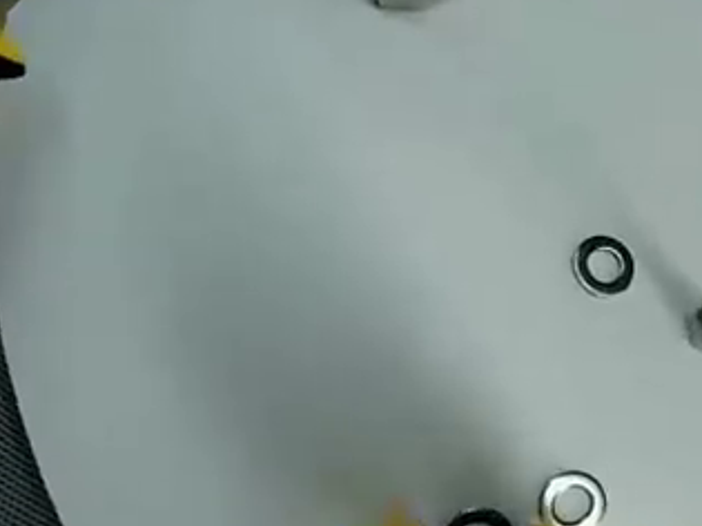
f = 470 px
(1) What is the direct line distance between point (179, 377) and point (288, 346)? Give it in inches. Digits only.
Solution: 1.6
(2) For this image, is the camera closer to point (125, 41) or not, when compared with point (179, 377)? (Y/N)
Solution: N
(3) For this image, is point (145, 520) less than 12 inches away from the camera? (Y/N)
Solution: Y
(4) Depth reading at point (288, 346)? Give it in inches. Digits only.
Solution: 5.6
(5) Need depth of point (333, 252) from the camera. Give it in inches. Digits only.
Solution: 5.8
